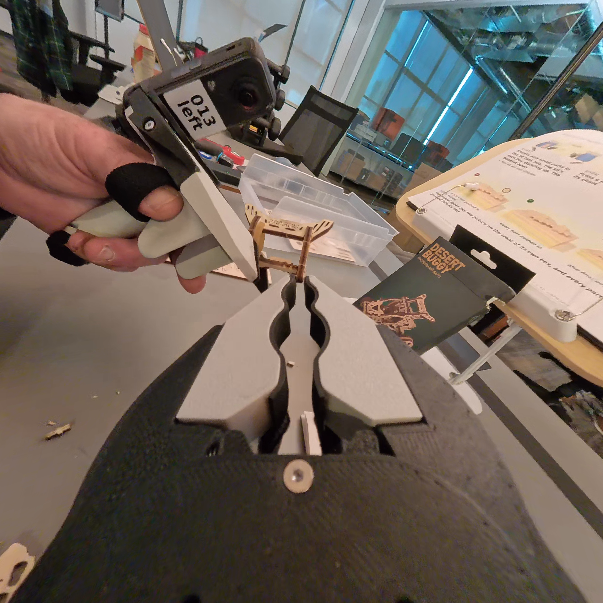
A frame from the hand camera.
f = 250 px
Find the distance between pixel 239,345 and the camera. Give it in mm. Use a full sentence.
The distance between the camera and pixel 239,345 comes out to 85 mm.

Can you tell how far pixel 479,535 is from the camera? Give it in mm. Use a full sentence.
The estimated depth of pixel 479,535 from the camera is 42 mm.

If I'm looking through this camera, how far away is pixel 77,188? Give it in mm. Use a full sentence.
The distance between the camera and pixel 77,188 comes out to 159 mm.

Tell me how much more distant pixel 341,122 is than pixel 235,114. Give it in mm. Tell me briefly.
Depth-wise, pixel 341,122 exceeds pixel 235,114 by 1238 mm.

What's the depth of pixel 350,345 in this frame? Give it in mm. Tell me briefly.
In camera coordinates, pixel 350,345 has a depth of 86 mm.

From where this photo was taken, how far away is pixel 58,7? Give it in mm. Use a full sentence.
Seen from the camera, pixel 58,7 lies at a depth of 1069 mm.

